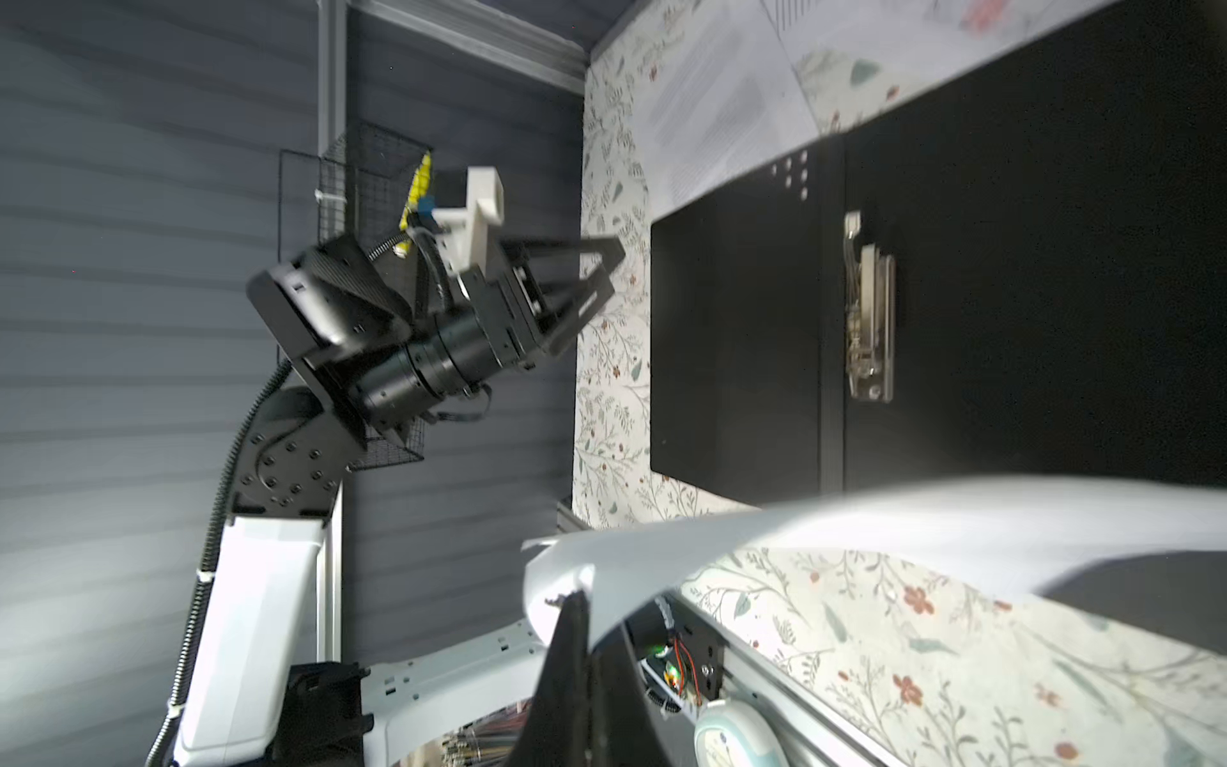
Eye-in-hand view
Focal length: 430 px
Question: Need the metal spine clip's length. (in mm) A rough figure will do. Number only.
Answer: 110

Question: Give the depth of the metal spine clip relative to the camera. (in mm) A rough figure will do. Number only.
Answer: 322

